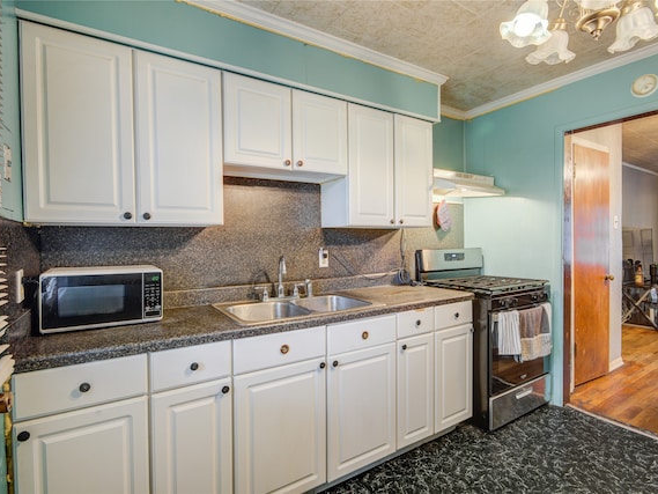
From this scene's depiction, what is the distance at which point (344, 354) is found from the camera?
5.93 feet

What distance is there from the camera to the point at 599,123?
2.54 metres

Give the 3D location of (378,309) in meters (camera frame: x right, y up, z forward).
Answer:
(0.27, -0.35, 1.94)

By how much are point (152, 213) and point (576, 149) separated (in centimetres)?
321

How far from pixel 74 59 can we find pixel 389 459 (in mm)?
2572

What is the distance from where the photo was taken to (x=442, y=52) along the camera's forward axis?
228 cm

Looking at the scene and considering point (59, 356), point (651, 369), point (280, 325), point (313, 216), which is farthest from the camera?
point (651, 369)

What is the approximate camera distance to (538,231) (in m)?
2.88

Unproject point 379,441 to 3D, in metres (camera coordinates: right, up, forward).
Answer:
(0.28, -1.09, 1.96)

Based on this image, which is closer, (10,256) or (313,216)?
(10,256)

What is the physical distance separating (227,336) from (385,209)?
1382 mm

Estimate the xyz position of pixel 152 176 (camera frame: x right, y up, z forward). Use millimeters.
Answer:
(-825, 329, 1580)

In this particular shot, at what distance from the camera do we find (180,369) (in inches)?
53.8

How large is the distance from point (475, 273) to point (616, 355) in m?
1.79

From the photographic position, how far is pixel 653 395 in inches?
117

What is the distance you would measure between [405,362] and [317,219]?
1100mm

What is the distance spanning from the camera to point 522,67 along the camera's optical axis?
2516 millimetres

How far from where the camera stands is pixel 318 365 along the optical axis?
1721 mm

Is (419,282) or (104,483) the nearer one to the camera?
(104,483)

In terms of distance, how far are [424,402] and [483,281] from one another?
45.4 inches

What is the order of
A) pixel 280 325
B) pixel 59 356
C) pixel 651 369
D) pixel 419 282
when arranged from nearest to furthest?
1. pixel 59 356
2. pixel 280 325
3. pixel 419 282
4. pixel 651 369

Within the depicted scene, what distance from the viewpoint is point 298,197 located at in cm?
237
